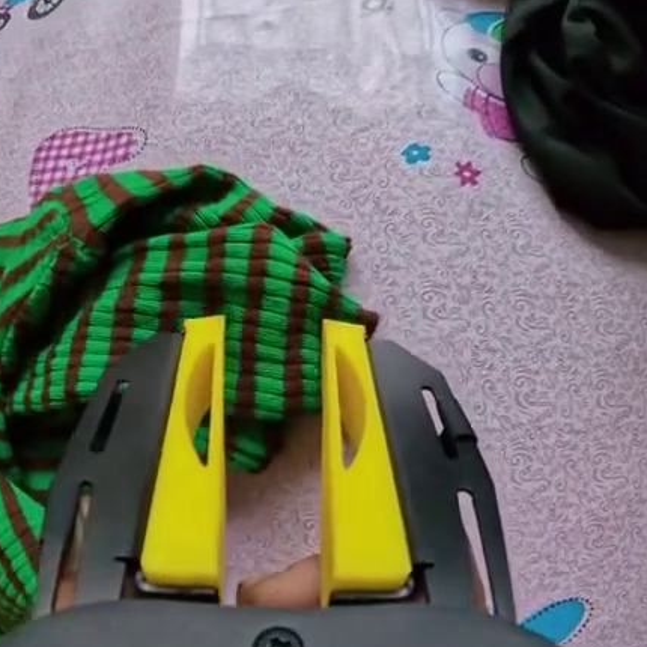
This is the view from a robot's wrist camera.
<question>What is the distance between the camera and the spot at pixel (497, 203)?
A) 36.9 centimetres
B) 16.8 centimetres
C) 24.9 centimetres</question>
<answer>C</answer>
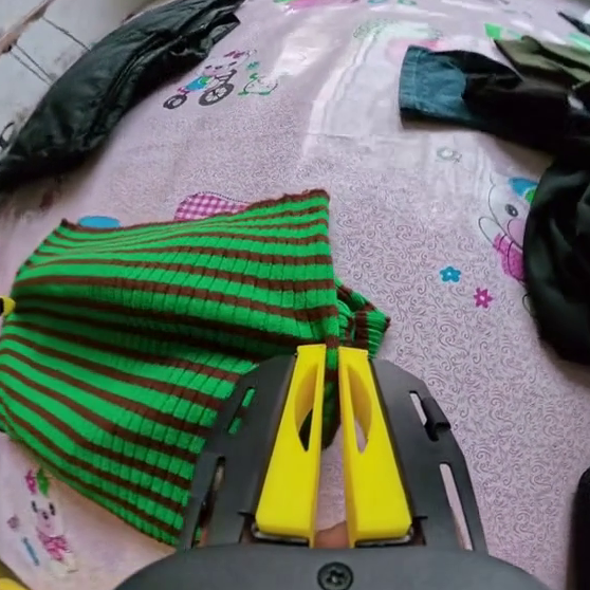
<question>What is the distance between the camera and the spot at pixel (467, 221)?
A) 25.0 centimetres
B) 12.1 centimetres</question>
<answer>A</answer>
